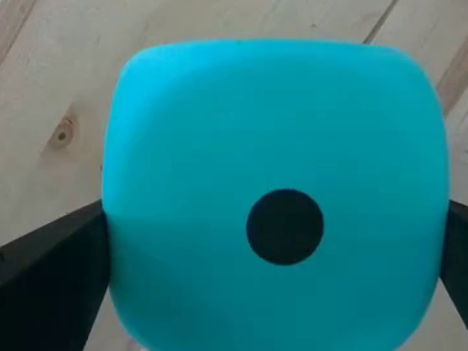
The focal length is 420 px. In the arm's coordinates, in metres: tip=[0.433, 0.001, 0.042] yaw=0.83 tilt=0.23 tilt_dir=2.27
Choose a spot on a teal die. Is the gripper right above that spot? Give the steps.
Teal die: pixel (275, 194)
Spot straight below the gripper: (275, 212)
Gap right in the picture ≈ -0.002 m
Gap up in the picture ≈ 0.010 m
Picture right, in the arm's axes = (cos(yaw), sin(yaw)) = (cos(0.83), sin(0.83)) = (0.675, 0.738)
Picture up, in the arm's axes = (-sin(yaw), cos(yaw)) = (-0.738, 0.675)
Move = gap right · picture right + gap up · picture up = -0.002 · (0.675, 0.738) + 0.010 · (-0.738, 0.675) = (-0.009, 0.005) m
Goal = tip + move = (0.433, 0.001) + (-0.009, 0.005) = (0.424, 0.006) m
Length of the move = √((-0.009)² + 0.005²) = 0.010 m
Lined up (within 0.02 m)? 0.010 < 0.02, so yes
